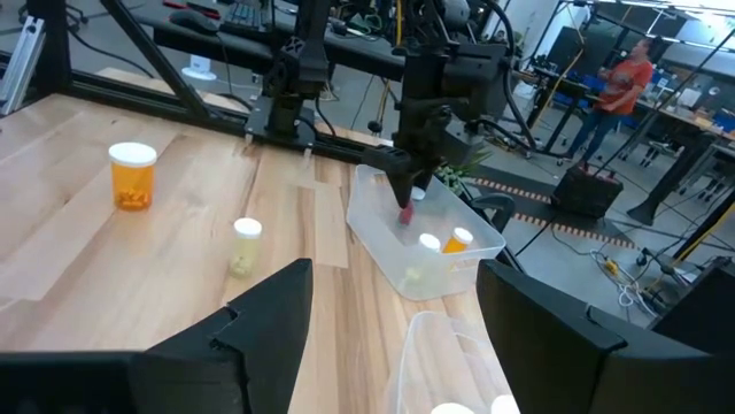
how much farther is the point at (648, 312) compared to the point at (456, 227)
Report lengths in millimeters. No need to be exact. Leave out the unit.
1939
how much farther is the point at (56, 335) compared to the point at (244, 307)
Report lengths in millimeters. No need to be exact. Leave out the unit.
207
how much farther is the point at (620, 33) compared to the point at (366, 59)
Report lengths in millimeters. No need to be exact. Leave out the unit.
2774
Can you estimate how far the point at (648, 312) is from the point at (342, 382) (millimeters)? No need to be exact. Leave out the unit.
2926
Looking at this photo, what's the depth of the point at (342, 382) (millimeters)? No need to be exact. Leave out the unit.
325
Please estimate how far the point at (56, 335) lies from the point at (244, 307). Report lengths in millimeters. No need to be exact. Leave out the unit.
306
